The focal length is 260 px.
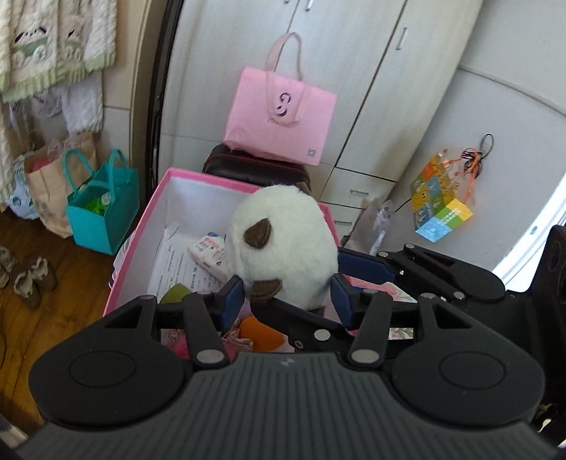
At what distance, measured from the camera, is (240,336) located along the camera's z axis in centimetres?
23.7

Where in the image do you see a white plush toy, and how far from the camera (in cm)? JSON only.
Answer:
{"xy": [283, 244], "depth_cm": 13.5}

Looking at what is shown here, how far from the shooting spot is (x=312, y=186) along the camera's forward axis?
1.115m

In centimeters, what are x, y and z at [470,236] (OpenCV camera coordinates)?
(60.7, 5.7, 71.1)

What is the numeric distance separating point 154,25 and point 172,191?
2.922 feet

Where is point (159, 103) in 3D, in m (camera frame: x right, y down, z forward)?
(-0.468, -0.428, 0.832)

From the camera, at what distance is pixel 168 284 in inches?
11.25

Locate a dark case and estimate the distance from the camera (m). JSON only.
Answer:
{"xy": [255, 166], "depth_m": 0.813}

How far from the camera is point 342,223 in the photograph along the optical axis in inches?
50.86

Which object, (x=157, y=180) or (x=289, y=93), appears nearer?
(x=289, y=93)

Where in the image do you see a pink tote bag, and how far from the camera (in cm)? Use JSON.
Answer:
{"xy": [279, 113], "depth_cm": 76.7}

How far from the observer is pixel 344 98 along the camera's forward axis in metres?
0.869

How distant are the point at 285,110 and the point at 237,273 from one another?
0.723 m

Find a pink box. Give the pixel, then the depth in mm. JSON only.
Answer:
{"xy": [149, 216], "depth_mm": 228}

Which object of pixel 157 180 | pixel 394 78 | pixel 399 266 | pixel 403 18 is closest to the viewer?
pixel 399 266

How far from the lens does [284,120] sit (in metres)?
0.775

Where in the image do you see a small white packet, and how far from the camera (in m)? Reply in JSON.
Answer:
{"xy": [209, 253], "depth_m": 0.305}

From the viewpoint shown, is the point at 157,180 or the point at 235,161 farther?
the point at 157,180

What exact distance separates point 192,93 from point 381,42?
67.8 cm

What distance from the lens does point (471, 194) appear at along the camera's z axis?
0.719 meters

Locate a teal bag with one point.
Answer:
[103,209]

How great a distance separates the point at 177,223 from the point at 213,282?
9.5 cm

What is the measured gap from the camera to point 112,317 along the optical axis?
7.2 centimetres
